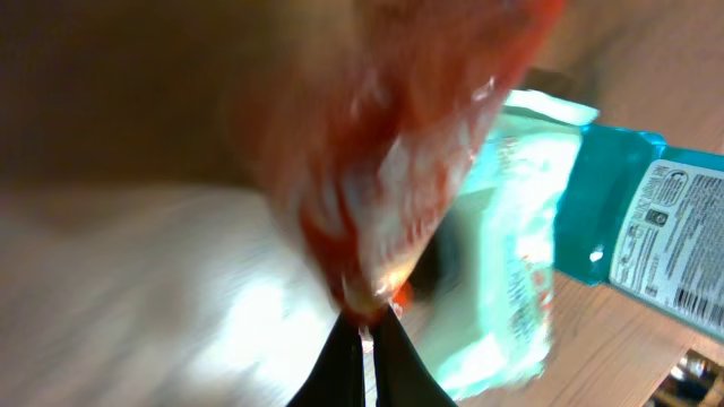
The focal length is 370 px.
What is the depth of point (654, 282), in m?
0.149
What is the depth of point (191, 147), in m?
0.105
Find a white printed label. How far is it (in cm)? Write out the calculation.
Pixel: (668, 269)
Edge pixels: (666, 161), (666, 310)
Span in pixels = 310 - 161 = 149 px
True span: about 6.0 cm
Distance = focal length * true span / span in pixels = 370 * 6.0 / 149 = 14.9 cm
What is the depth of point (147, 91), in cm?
9.5
